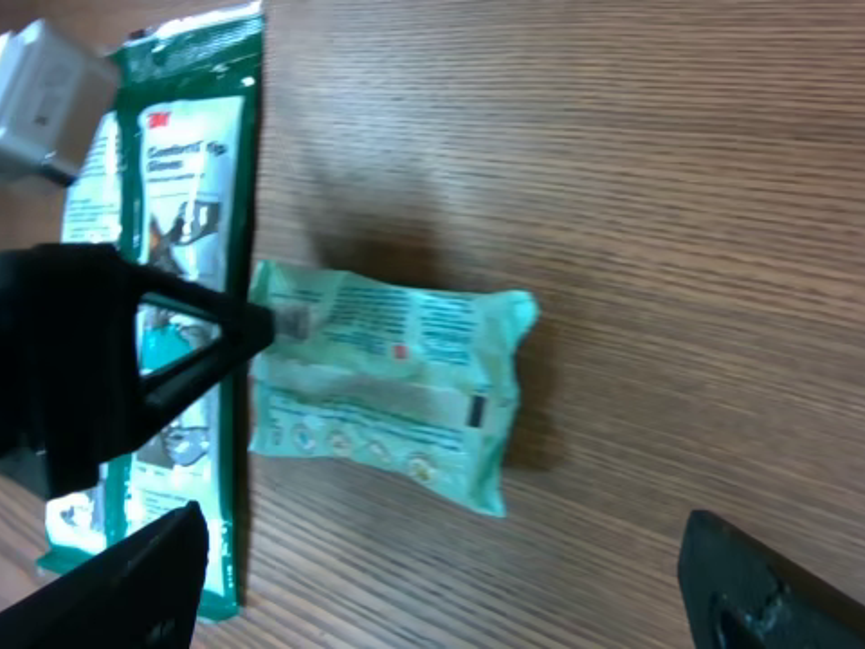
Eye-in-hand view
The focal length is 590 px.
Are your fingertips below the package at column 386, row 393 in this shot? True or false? True.
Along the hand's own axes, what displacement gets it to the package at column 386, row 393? 0.8 in to the left, then 1.6 in down, then 4.3 in forward.
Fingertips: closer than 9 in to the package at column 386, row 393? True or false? True.
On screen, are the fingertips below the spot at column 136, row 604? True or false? False.
